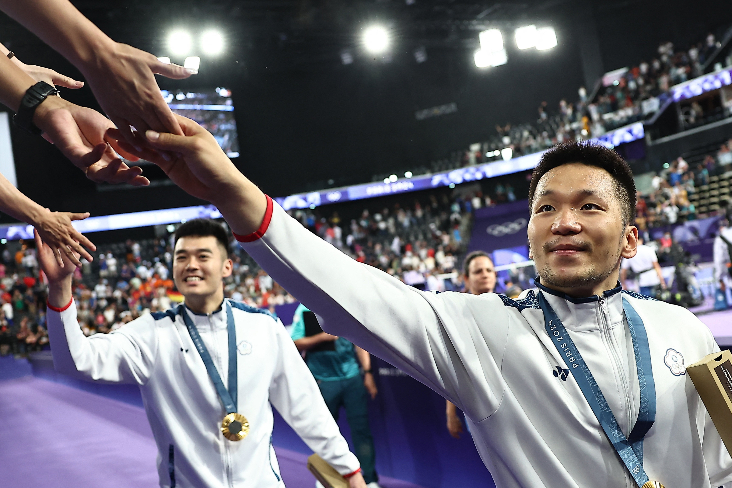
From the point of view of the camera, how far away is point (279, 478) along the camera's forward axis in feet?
7.93

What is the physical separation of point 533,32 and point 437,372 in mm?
20085

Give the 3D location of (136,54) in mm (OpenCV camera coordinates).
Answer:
(-313, -260, 781)

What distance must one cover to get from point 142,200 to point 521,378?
1842cm

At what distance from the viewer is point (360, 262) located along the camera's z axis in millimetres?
1047

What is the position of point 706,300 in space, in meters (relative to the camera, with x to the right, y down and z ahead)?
(6.59, 1.10, 10.90)

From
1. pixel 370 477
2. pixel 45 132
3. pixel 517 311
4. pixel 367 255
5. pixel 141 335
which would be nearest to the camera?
pixel 45 132

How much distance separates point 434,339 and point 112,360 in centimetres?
168

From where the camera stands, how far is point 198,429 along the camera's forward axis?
229cm

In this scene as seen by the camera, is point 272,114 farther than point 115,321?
Yes

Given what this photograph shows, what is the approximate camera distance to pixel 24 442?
5624mm

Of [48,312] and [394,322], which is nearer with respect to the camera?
[394,322]

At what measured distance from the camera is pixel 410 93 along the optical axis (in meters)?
24.3

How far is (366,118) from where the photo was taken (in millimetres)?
23439

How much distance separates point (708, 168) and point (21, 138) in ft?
57.6

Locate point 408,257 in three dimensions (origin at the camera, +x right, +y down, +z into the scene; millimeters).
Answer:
(1553, 482, 20606)

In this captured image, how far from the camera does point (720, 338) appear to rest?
2.88m

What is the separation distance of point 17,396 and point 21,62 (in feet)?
33.0

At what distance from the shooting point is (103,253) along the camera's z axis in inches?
692

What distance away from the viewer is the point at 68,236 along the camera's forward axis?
1212 millimetres

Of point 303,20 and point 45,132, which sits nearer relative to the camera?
point 45,132

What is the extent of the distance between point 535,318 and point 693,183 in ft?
57.5

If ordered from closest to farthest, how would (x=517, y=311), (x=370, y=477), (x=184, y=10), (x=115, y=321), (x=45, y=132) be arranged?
1. (x=45, y=132)
2. (x=517, y=311)
3. (x=184, y=10)
4. (x=370, y=477)
5. (x=115, y=321)
